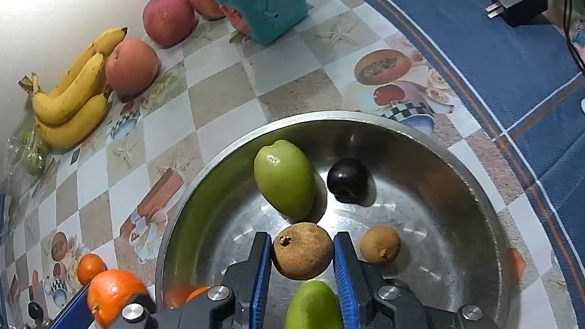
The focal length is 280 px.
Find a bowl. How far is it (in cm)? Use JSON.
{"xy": [461, 170], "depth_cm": 15.2}
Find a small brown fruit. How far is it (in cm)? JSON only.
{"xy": [379, 244], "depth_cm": 15.8}
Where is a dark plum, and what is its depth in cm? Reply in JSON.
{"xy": [347, 181], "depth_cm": 18.2}
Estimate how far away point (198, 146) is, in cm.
24.9
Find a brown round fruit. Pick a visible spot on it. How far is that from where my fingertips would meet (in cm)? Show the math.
Where the fingertips would meet: at (301, 246), depth ≈ 12.9 cm
Brown round fruit: at (303, 251), depth ≈ 10.9 cm
Forward = object depth - fingertip depth = 10.9 - 12.9 = -2.0 cm
Right of the fingertips ≈ 0.1 cm
Down from the fingertips ≈ -0.3 cm
Total distance = √(forward² + right² + down²) = √((-2.0)² + 0.1² + (-0.3)²) = 2.0 cm
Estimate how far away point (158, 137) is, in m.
0.269
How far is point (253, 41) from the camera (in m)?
0.288
